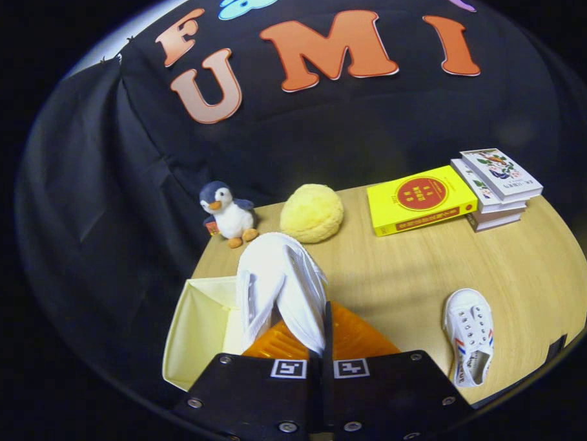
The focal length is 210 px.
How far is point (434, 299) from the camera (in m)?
0.334
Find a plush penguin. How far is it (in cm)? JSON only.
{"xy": [231, 210], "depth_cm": 57.5}
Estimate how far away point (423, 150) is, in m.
0.612
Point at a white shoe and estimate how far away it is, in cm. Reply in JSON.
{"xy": [466, 319], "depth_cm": 24.0}
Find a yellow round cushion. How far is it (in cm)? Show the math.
Pixel: (311, 215)
Endpoints: (287, 199), (338, 228)
Apparent size = sqrt((338 - 287)**2 + (228 - 199)**2) = 59 px
Actual size ~ 14.8 cm
Distance from the camera = focal length * actual size / apparent size = 210 * 14.8 / 59 = 52.7 cm
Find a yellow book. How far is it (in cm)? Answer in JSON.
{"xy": [414, 200], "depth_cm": 48.4}
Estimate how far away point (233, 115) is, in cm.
60.7
